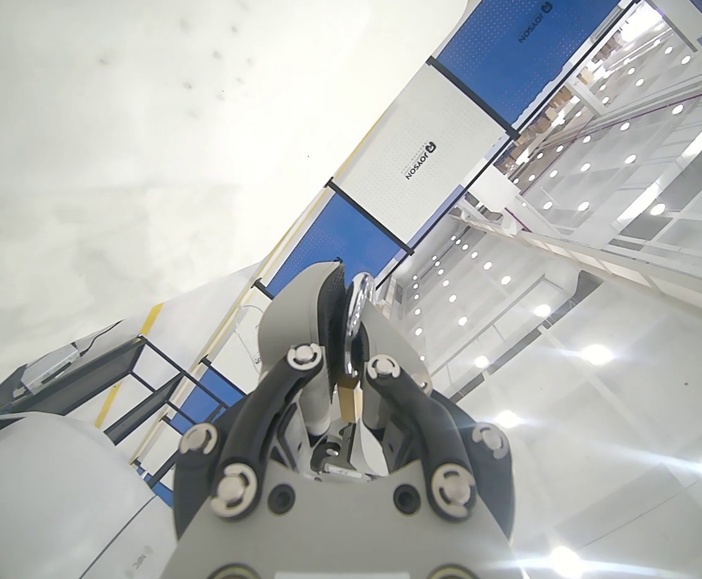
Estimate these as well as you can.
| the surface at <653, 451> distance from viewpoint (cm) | 479.8 |
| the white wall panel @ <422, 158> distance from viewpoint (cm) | 275.9 |
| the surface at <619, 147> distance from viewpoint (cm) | 830.3 |
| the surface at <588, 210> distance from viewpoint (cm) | 814.9 |
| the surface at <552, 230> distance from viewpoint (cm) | 889.4 |
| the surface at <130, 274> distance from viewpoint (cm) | 28.0 |
